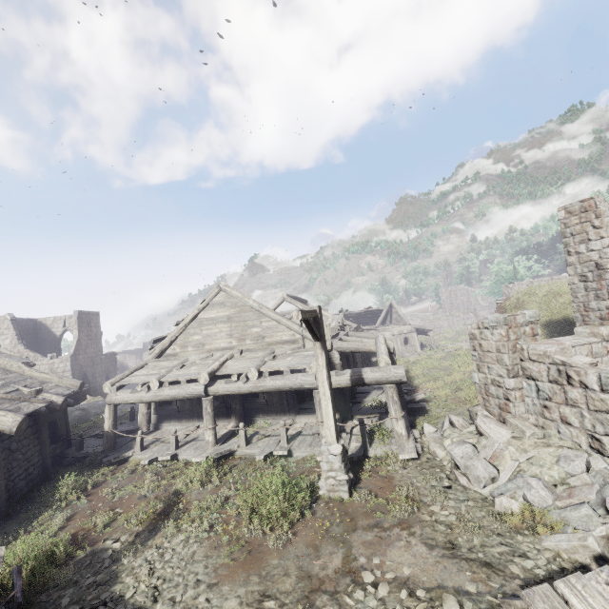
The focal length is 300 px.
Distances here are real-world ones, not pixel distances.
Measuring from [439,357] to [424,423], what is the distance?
1157 centimetres

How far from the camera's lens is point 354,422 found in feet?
39.1

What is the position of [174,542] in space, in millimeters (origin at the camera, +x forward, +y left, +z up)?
(6730, 2871, -5269)

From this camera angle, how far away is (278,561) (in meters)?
5.81

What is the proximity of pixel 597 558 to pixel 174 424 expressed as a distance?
545 inches

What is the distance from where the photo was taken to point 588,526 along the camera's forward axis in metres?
5.36

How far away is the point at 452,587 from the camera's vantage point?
4.83 meters

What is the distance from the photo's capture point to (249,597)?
16.9ft

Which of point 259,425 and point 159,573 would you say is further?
point 259,425

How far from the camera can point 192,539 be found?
675 cm

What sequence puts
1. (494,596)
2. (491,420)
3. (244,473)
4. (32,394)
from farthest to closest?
(32,394)
(244,473)
(491,420)
(494,596)

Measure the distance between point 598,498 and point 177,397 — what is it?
11718 mm

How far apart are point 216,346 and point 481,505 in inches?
434

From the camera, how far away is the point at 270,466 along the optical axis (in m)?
9.66

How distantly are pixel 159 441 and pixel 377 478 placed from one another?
8.74 meters

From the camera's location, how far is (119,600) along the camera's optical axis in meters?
5.39

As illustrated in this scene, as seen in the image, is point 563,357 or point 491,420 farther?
point 491,420

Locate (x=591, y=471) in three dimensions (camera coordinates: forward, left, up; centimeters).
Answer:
(652, -614, -358)

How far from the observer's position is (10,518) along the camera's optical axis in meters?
8.66

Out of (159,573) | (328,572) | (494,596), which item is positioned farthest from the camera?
(159,573)

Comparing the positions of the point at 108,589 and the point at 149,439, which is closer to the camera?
the point at 108,589

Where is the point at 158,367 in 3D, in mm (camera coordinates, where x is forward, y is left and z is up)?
(13578, 6513, -2822)

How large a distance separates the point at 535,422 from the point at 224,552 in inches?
322
